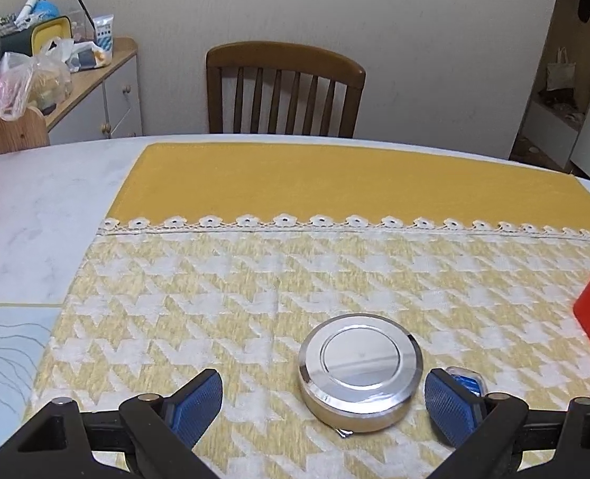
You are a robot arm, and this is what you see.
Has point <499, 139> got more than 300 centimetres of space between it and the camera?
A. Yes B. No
B.
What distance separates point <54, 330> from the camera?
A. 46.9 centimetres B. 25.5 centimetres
B.
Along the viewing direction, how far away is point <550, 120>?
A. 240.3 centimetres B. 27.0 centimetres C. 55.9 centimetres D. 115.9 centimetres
A.
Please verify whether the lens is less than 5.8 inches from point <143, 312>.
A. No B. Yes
A.
